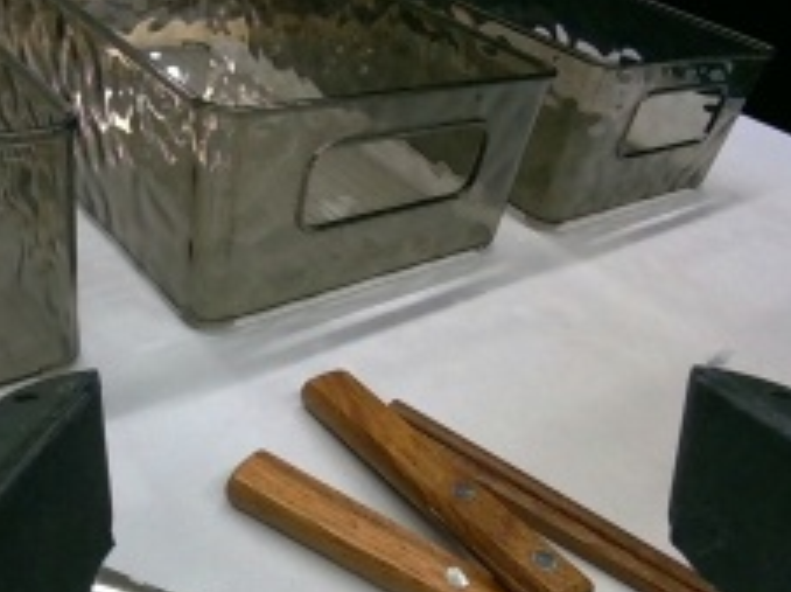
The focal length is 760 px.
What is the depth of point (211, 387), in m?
0.233
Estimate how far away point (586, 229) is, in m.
0.362
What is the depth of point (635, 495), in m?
0.225
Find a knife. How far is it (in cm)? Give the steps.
Location: (432, 478)
Opposite edges: (501, 580), (540, 540)
Apparent size = √((540 - 501)² + (580 - 540)²) = 56 px
True size ≈ 1.3 cm
Depth = focal length × true size / apparent size = 760 × 1.3 / 56 = 17.6 cm
